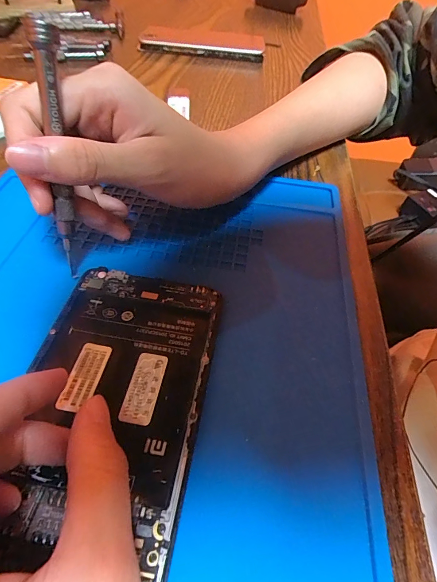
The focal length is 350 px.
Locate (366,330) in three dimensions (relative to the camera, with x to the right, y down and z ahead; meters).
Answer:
(0.075, 0.020, 0.175)

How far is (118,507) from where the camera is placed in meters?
0.093

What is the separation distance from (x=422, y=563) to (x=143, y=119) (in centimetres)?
20.0

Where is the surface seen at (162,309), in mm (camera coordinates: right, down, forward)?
(-27, 9, 168)

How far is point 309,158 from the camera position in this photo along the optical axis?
0.279 m

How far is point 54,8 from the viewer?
1.584 feet

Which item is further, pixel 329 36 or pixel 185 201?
pixel 329 36

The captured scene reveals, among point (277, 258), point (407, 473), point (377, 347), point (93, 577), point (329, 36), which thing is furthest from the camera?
point (329, 36)

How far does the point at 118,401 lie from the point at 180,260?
0.086 metres

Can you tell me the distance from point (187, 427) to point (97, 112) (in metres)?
0.136

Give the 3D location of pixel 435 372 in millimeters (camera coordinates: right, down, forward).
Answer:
(196, 73, 311)

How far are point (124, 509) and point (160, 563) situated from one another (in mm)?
27

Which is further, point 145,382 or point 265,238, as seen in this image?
point 265,238

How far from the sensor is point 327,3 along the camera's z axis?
0.705 metres

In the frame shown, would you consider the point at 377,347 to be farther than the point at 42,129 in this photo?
Yes

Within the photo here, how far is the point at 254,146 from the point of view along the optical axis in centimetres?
20.3

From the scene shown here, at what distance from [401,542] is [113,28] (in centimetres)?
58.9

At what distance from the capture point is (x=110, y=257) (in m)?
0.192

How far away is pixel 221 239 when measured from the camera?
21.0cm

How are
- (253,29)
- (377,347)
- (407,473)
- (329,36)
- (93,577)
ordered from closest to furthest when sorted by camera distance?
(93,577) < (407,473) < (377,347) < (253,29) < (329,36)

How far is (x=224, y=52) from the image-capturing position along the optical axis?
1.369 ft

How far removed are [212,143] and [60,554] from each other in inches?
6.94

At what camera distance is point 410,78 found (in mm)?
284
